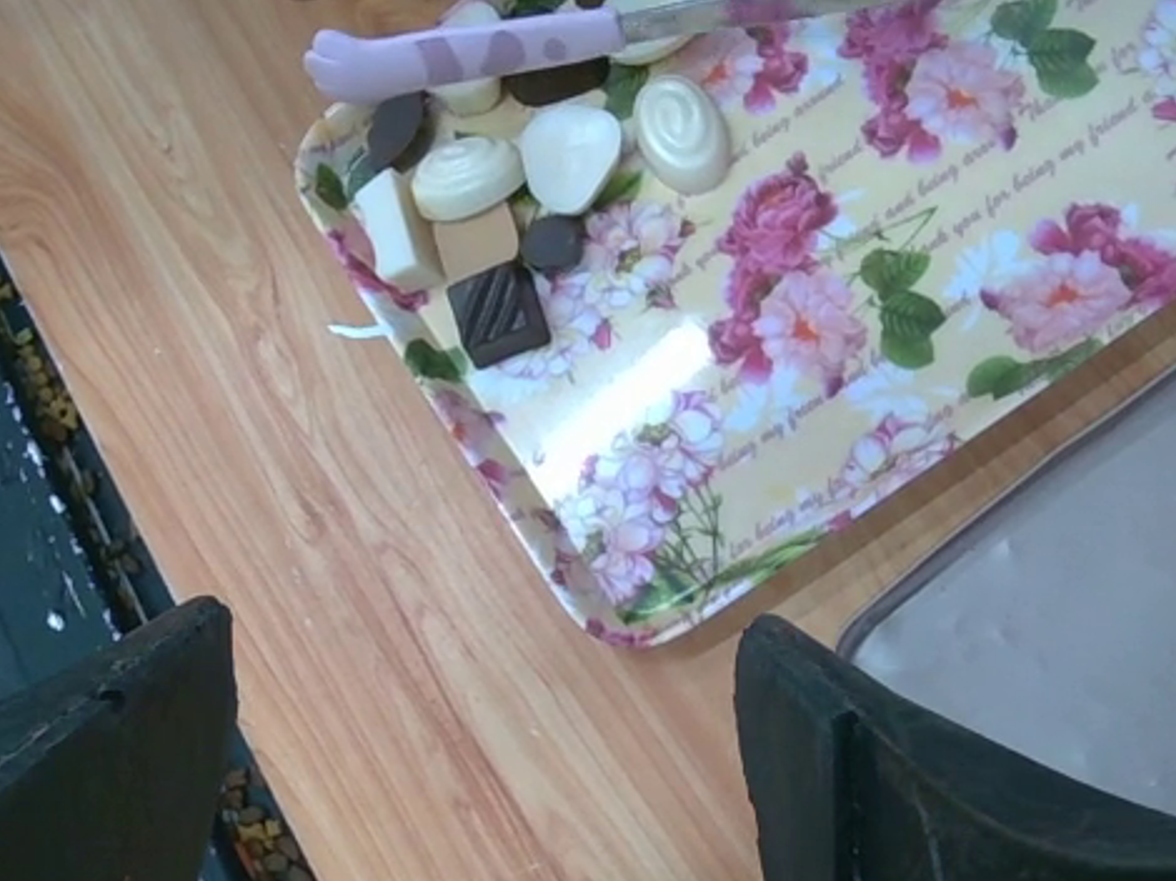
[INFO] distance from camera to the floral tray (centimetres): 29.8
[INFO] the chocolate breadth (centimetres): 3.1
